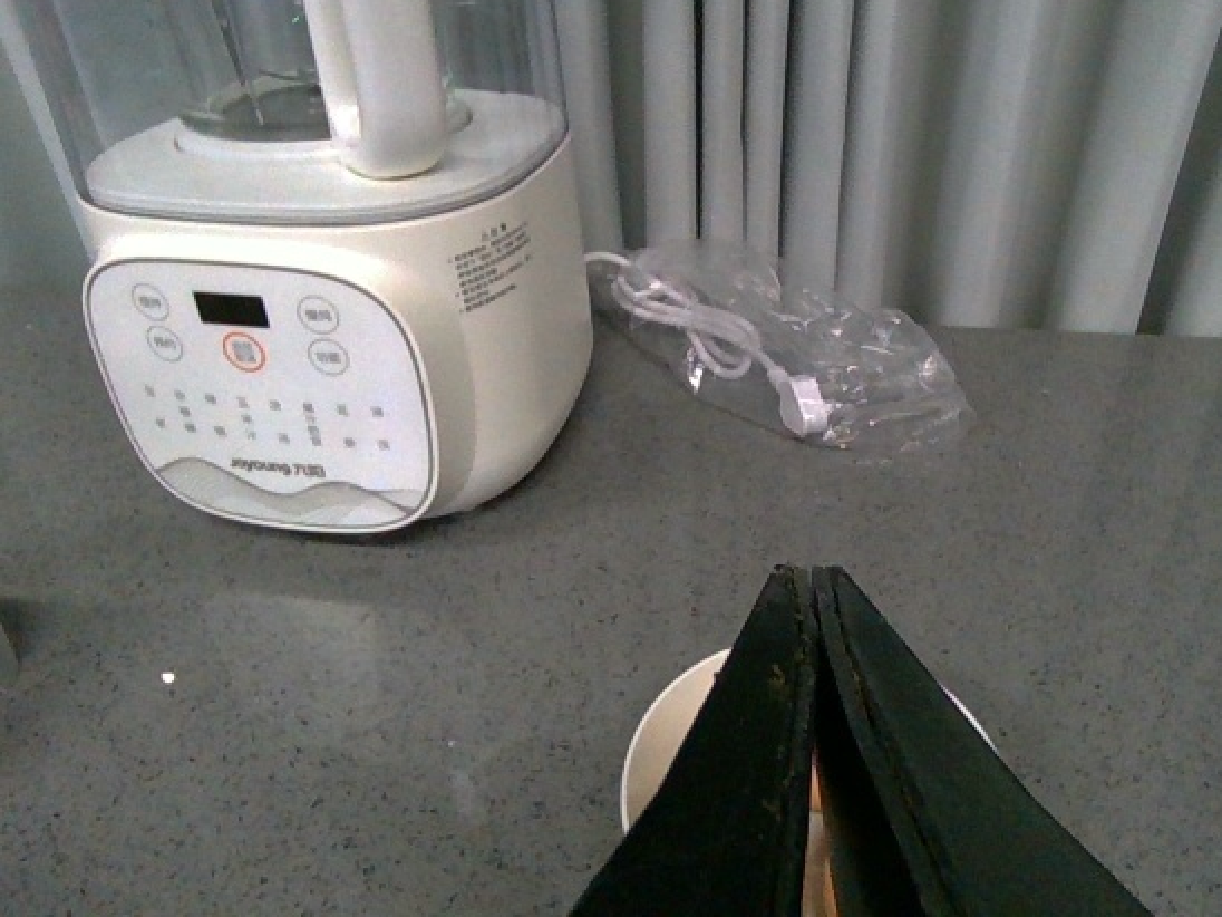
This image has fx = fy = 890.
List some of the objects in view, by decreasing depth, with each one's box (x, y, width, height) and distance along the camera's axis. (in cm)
- gray curtain: [0, 49, 85, 254]; 67.4 cm
- white power cord: [584, 252, 246, 185]; 55.2 cm
- clear plastic bag: [591, 241, 379, 214]; 50.2 cm

